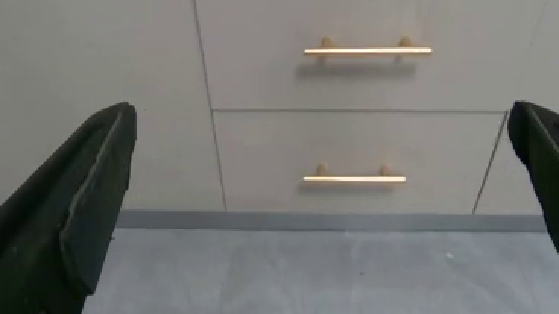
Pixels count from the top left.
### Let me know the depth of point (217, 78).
657 mm

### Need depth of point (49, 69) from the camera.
657 mm

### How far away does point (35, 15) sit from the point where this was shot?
598 mm

